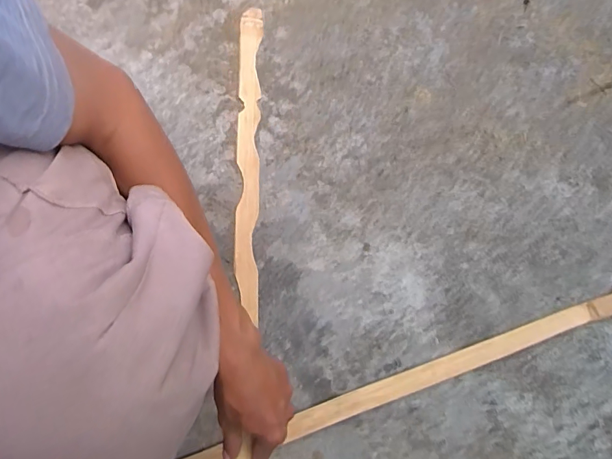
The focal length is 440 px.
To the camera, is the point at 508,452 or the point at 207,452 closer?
the point at 207,452

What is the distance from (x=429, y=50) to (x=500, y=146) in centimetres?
21.0

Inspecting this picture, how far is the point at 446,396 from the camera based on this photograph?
63.0 cm

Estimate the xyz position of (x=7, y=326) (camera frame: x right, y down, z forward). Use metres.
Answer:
(-0.104, 0.034, 0.138)

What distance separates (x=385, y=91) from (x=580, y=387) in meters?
0.533

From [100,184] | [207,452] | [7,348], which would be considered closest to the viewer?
[7,348]

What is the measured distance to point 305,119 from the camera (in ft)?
2.413

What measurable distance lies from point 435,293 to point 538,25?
22.14 inches

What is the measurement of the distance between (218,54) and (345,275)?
1.418 ft

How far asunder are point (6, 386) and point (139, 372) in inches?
1.72

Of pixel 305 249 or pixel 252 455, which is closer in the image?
pixel 252 455

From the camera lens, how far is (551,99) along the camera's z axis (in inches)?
32.86

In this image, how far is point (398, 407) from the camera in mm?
610

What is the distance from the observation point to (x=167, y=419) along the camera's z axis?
162 millimetres

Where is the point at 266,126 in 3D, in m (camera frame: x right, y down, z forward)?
(-0.071, -0.167, 0.721)

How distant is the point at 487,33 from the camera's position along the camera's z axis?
863 millimetres

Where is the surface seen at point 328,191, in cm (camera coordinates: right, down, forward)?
(2.8, -5.9, 70.3)

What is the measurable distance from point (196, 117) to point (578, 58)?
0.690 metres

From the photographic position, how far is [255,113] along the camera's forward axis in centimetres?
47.3

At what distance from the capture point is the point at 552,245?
0.738m

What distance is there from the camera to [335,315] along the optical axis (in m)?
0.637

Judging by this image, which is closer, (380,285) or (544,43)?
(380,285)

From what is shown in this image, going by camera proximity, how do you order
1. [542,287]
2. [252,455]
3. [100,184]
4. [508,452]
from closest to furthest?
[100,184]
[252,455]
[508,452]
[542,287]
